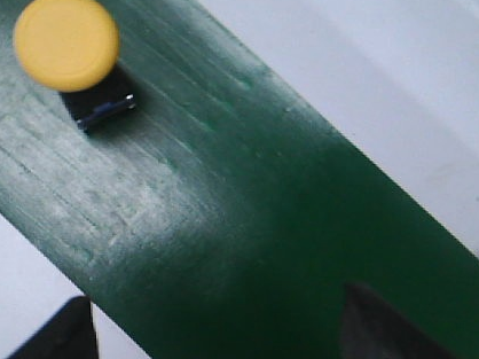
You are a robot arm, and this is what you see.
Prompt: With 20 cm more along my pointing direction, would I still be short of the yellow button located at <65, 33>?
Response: Nope

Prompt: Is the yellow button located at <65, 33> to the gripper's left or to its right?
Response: Left.

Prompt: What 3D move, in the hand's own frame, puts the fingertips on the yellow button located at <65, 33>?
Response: 5.3 cm to the left / 5.0 cm up / 9.7 cm forward.

